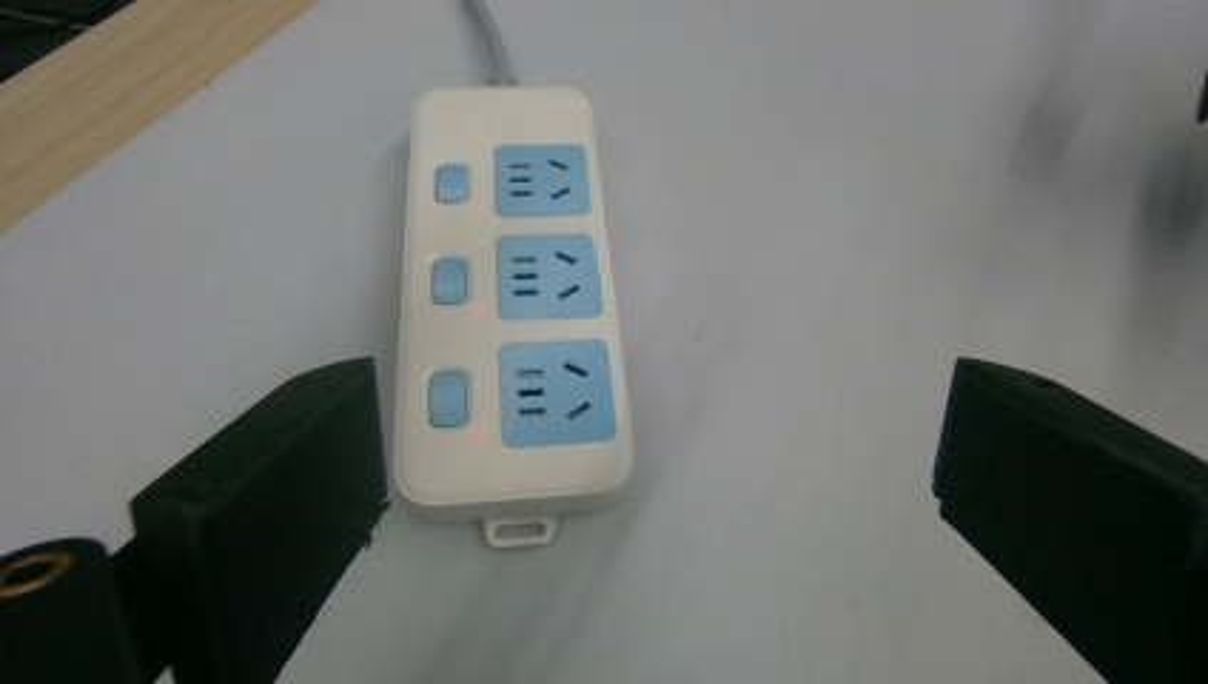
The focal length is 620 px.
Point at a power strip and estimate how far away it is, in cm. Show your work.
Location: (514, 434)
Endpoints: (403, 317), (616, 317)
Apparent size = 616 - 403 = 213 px
Physical size ~ 6.9 cm
Distance = focal length * physical size / apparent size = 620 * 6.9 / 213 = 20.1 cm
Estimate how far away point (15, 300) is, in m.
0.22
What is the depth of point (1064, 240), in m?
0.28
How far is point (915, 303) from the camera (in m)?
0.25
